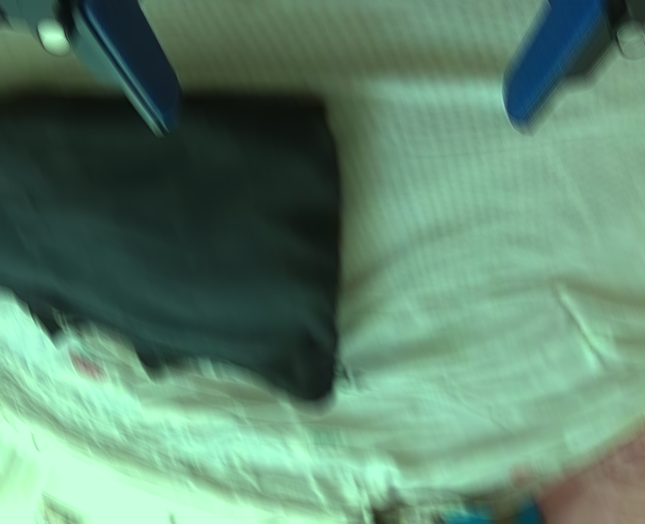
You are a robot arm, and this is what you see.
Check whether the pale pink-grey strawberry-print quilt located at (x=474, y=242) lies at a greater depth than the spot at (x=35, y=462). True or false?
false

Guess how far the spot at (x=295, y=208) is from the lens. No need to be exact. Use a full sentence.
In camera coordinates, the spot at (x=295, y=208) has a depth of 175 millimetres.

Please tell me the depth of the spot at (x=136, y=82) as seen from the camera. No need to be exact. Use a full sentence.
From where the picture was taken, the spot at (x=136, y=82) is about 84 millimetres away.

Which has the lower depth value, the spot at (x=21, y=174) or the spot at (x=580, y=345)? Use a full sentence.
Looking at the spot at (x=21, y=174) and the spot at (x=580, y=345), what sits nearer the lens is the spot at (x=21, y=174).

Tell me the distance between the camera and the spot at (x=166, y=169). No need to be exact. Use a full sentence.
Relative to the camera, the spot at (x=166, y=169) sits at a depth of 173 millimetres.

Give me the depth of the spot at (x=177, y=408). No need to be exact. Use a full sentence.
The spot at (x=177, y=408) sits 410 millimetres from the camera.

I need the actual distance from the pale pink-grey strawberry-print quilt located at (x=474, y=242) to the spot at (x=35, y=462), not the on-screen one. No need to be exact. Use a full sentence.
distance from the pale pink-grey strawberry-print quilt located at (x=474, y=242) to the spot at (x=35, y=462) is roughly 3134 millimetres

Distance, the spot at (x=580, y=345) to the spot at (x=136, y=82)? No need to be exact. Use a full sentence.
The segment joining the spot at (x=580, y=345) and the spot at (x=136, y=82) has a length of 310 millimetres.

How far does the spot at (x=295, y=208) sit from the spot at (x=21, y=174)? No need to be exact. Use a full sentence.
In the real scene, the spot at (x=21, y=174) and the spot at (x=295, y=208) are separated by 182 millimetres, point to point.

